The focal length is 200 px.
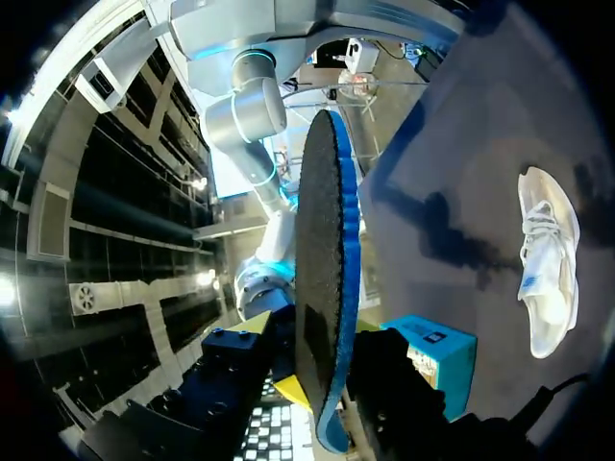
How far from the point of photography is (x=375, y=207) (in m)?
0.886

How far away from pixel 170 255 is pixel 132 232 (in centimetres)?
163.5

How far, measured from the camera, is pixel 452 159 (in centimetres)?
36.9

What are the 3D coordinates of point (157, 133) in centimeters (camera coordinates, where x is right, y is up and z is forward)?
(-457.2, 312.8, 442.6)

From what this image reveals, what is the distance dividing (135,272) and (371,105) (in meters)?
5.948

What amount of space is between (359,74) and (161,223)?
6001mm

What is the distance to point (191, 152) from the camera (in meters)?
6.293

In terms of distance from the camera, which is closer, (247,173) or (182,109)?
(247,173)

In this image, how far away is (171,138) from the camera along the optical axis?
529.6 cm

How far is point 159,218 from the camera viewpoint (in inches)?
187.91

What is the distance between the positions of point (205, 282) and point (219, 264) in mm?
962

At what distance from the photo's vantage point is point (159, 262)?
4.752 metres

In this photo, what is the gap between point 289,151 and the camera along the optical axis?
353.7 cm

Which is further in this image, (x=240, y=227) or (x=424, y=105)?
(x=240, y=227)

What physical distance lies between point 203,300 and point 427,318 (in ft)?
25.180

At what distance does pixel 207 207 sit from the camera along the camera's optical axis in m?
7.299

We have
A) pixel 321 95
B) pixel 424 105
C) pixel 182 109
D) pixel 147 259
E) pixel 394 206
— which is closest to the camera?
pixel 424 105

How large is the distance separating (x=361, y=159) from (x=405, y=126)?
2.236m

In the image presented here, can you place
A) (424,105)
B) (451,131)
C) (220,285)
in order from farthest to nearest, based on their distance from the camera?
(220,285) > (424,105) > (451,131)

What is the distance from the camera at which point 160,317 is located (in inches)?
171.46

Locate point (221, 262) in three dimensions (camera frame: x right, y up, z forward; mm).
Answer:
(-3326, -1077, 7520)

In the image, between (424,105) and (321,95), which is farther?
(321,95)

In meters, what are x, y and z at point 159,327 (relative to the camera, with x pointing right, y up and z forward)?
(-4.088, -2.572, 4.193)
